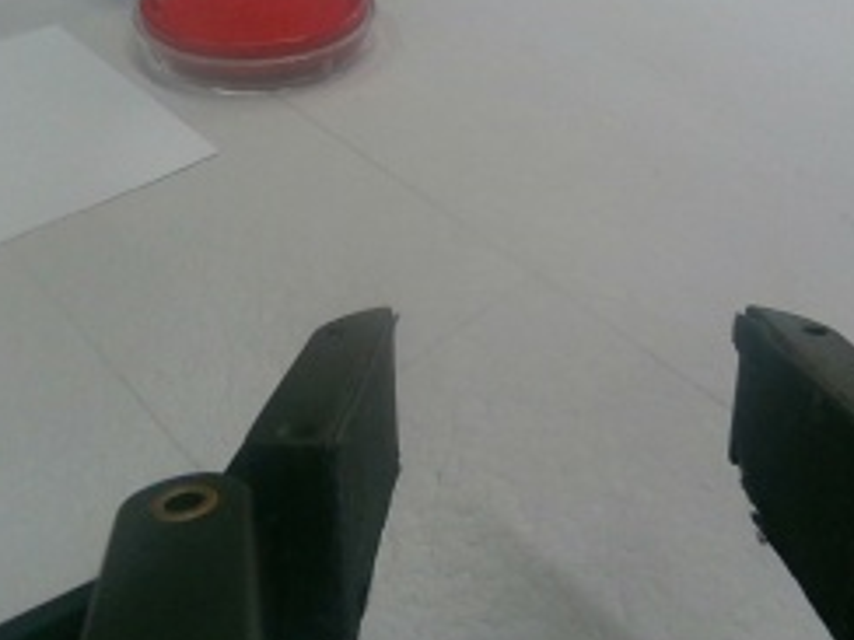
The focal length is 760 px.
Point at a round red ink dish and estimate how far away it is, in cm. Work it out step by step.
Position in the image: (257, 19)
Opposite edges: (138, 20), (369, 20)
Size in pixels = 369 − 138 = 231 px
Physical size ≈ 7.4 cm
Distance from the camera = focal length × physical size / size in pixels = 760 × 7.4 / 231 = 24.3 cm
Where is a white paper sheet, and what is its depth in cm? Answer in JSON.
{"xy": [50, 138], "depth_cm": 22.2}
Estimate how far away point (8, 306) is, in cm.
17.6
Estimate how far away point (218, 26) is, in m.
0.248
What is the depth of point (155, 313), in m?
0.178
